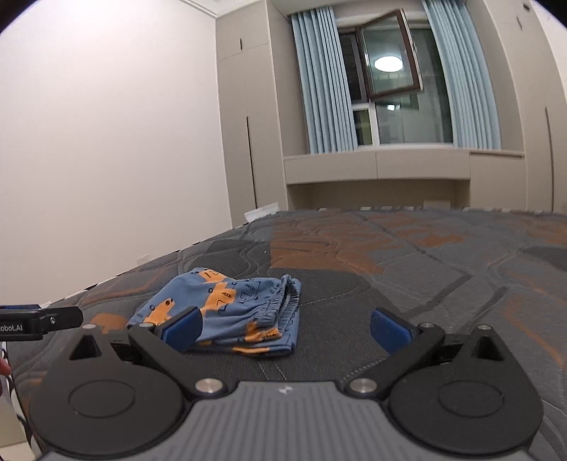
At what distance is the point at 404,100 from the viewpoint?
6.968 ft

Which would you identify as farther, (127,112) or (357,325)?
(127,112)

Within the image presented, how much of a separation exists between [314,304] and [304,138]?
210.4cm

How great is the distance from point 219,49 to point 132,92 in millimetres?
1055

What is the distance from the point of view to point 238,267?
612 mm

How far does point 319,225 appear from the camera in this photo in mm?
1014

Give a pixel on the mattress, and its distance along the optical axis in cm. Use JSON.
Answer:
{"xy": [425, 277], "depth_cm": 45.2}

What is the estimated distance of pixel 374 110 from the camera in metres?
2.122

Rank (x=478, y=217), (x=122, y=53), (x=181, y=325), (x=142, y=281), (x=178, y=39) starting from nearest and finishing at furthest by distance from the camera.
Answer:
(x=181, y=325), (x=142, y=281), (x=478, y=217), (x=122, y=53), (x=178, y=39)

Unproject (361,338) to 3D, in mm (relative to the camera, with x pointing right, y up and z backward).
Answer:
(91, -115, -306)

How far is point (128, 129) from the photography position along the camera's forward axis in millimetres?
1303

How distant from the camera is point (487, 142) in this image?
159.1 cm

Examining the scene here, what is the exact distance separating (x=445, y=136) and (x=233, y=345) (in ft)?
8.613

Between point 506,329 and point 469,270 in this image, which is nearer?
point 506,329

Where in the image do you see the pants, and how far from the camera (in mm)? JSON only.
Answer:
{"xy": [230, 309], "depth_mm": 345}

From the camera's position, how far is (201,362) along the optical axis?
0.904ft

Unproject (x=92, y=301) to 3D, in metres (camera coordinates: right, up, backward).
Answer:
(-0.435, -0.124, -0.457)

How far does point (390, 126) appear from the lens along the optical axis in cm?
218.8

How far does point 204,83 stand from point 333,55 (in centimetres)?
117.4
